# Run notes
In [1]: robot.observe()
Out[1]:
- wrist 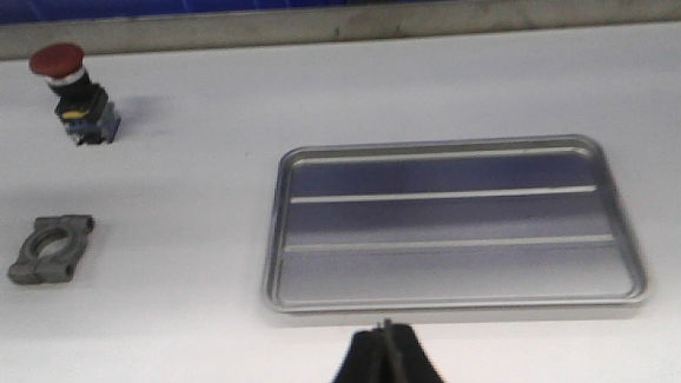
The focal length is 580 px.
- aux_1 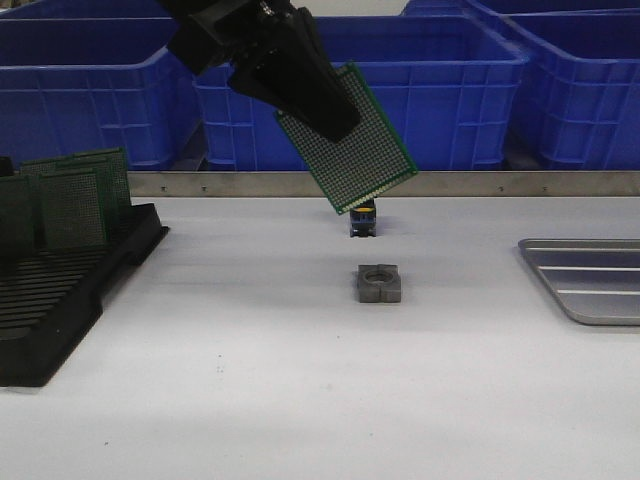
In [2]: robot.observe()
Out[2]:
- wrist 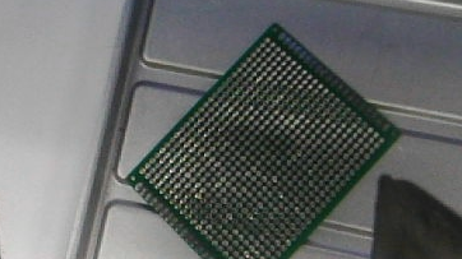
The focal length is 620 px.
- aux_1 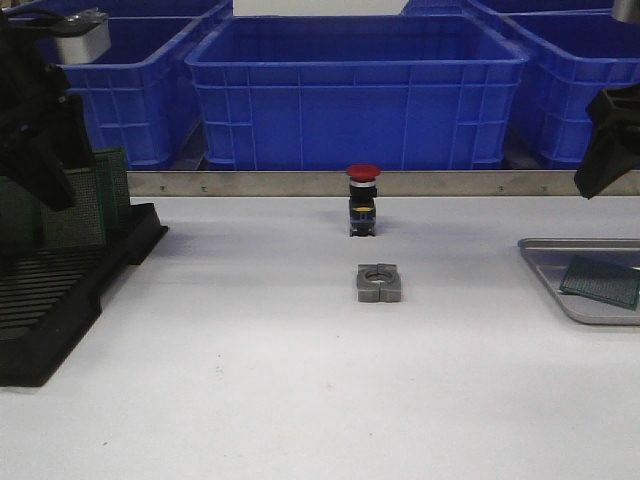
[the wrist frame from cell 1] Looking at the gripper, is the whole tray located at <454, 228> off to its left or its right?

Right

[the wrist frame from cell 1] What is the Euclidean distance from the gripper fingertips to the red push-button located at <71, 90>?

40 cm

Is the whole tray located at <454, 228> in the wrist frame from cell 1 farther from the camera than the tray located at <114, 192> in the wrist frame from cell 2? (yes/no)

Yes

